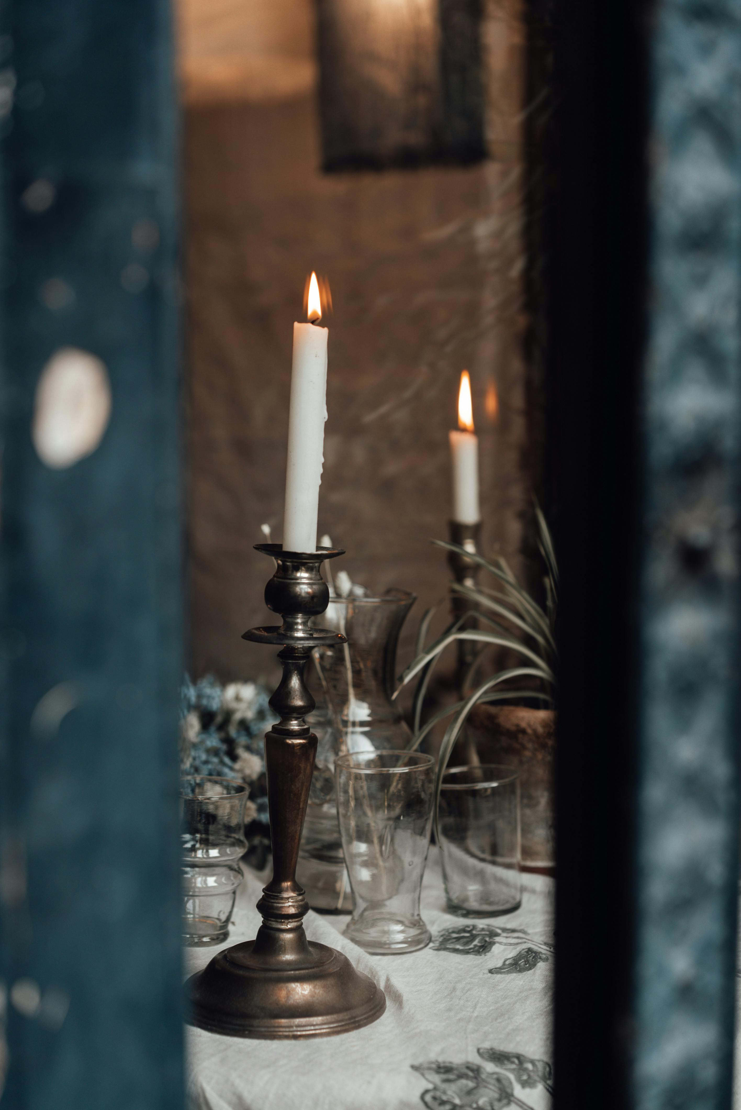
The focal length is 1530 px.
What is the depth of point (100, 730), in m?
0.57
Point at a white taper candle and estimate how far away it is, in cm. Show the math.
Location: (305, 434)
Edges: (298, 549), (314, 276)
Span in the image = sqrt((314 - 298)^2 + (549 - 276)^2) = 273 px
Actual span: about 15.4 cm
Distance = focal length * actual span / span in the image = 1530 * 15.4 / 273 = 86.3 cm
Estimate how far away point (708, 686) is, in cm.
60.4
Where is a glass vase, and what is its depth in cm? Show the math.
Location: (349, 727)
Edges: (314, 907), (374, 598)
Span in the image = sqrt((374 - 314)^2 + (907 - 598)^2) = 315 px
Actual span: about 21.3 cm
Distance = focal length * actual span / span in the image = 1530 * 21.3 / 315 = 103.5 cm
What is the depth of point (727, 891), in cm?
61.1
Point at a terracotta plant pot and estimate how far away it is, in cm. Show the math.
Location: (531, 762)
Edges: (505, 707), (551, 869)
Span in the image = sqrt((551 - 505)^2 + (869 - 707)^2) = 168 px
Actual span: about 11.9 cm
Distance = focal length * actual span / span in the image = 1530 * 11.9 / 168 = 108.4 cm
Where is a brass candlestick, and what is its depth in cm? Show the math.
Location: (282, 947)
Edges: (279, 1037), (298, 554)
Span in the image = sqrt((298 - 279)^2 + (1037 - 554)^2) = 483 px
Actual span: about 26.8 cm
Distance = focal length * actual span / span in the image = 1530 * 26.8 / 483 = 84.9 cm
